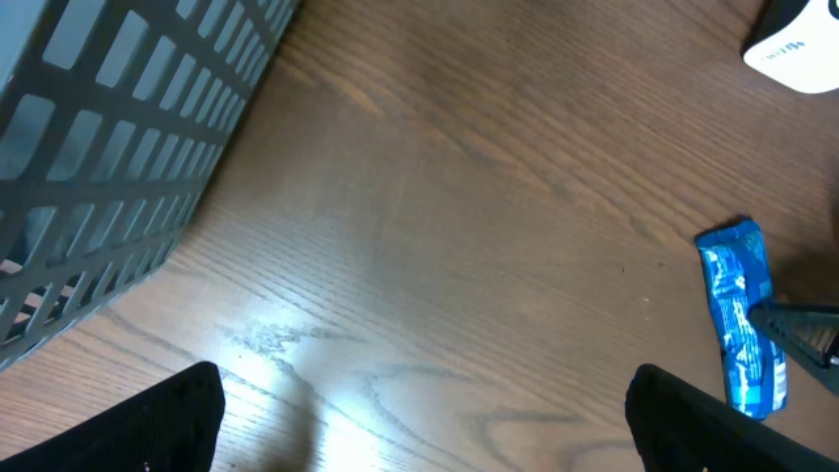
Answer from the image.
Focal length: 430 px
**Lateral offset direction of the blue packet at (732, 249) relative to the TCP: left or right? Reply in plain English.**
The blue packet? right.

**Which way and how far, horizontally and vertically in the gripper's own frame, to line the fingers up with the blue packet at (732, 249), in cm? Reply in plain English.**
It's 28.8 cm to the right and 11.1 cm down in the gripper's frame.

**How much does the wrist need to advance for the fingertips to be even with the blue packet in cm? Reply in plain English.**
Something like 27.7 cm.

